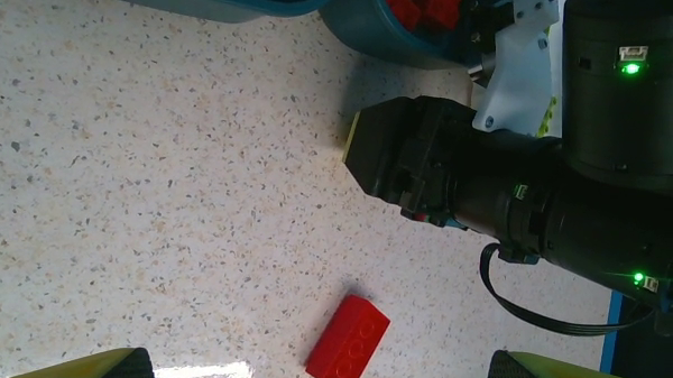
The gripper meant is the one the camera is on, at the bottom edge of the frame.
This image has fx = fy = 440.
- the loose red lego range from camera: 0.30 metres
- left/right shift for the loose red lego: 0.02 metres to the right
